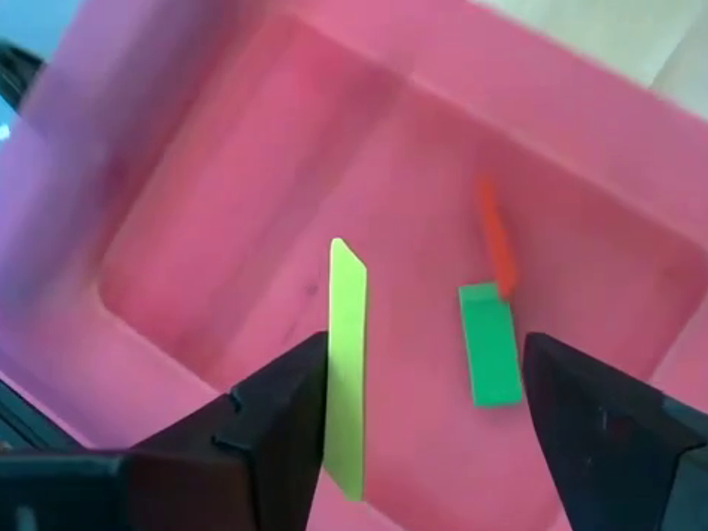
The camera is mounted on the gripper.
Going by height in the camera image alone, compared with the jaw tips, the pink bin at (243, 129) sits higher.
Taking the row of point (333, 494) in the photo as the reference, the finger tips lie above it.
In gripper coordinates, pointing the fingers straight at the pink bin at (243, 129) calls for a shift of 0.081 m left and 0.042 m up.
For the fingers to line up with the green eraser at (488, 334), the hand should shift 0.028 m right.
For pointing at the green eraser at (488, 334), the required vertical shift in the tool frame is down.
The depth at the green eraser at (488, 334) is 0.197 m.
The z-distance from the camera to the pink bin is 0.226 m.
